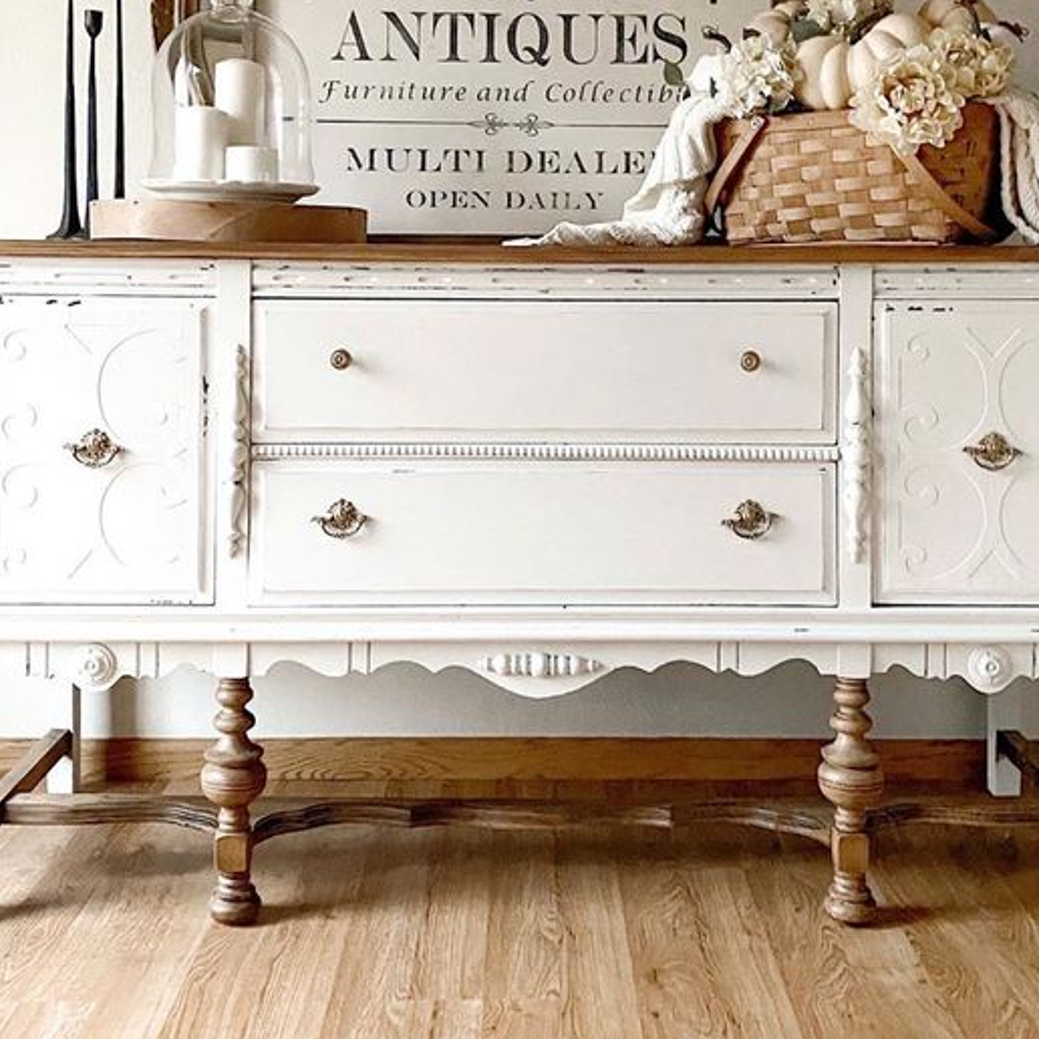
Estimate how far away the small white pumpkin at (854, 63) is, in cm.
215.0
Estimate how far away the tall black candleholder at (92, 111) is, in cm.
248.4
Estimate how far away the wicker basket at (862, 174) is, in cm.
212.9
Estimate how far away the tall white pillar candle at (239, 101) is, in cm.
230.5
